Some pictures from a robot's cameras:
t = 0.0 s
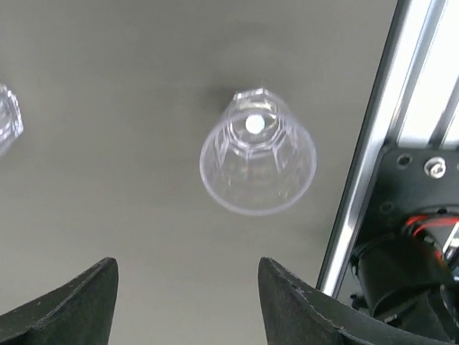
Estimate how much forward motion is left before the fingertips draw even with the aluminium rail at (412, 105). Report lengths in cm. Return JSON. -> {"result_cm": 12.6}
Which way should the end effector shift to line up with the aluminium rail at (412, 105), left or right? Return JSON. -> {"result": "right"}
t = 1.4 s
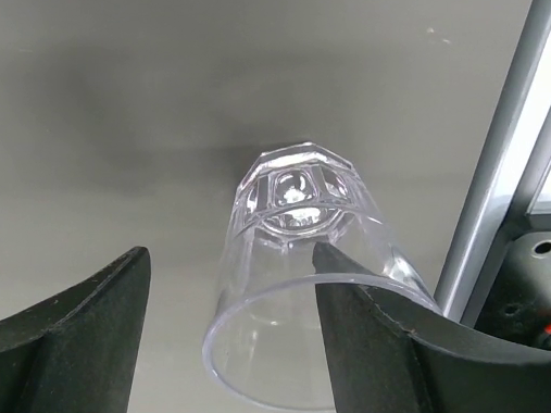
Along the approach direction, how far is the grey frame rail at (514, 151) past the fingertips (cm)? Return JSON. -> {"result_cm": 3.2}
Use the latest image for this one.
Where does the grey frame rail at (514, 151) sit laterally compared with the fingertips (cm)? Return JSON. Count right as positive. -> {"right_cm": 10.4}
